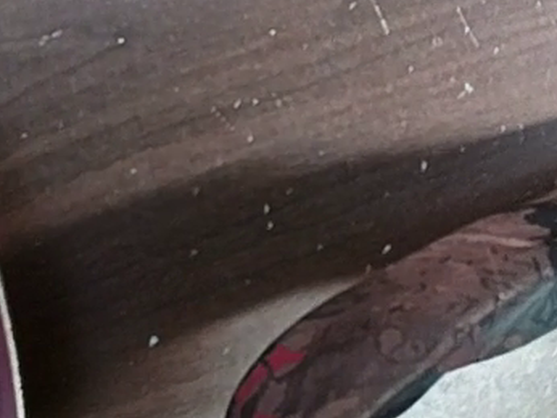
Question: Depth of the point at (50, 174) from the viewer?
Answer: about 173 millimetres

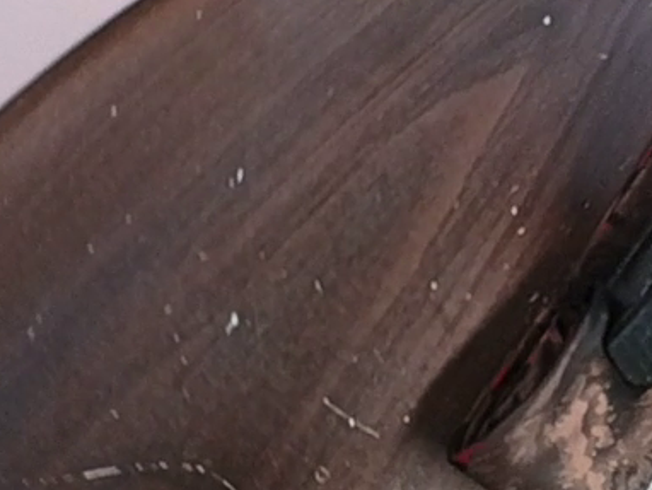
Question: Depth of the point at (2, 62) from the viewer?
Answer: about 183 millimetres

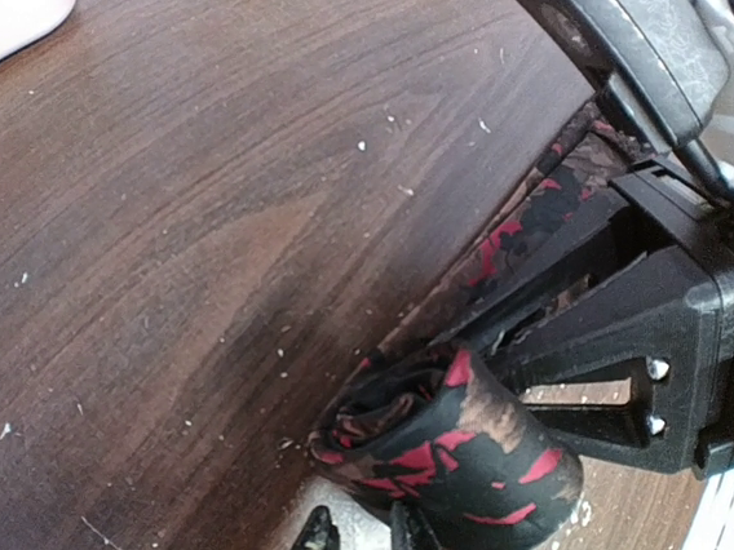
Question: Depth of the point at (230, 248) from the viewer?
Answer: about 136 millimetres

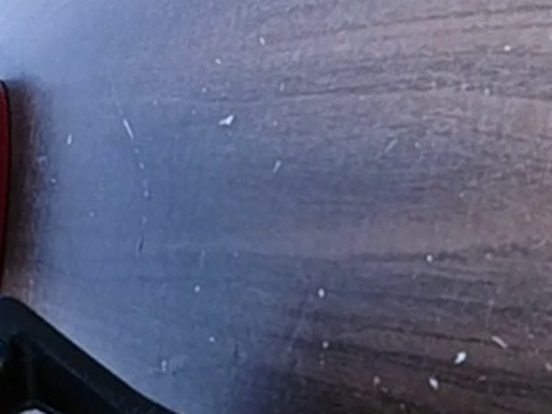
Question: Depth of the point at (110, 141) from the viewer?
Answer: about 222 millimetres

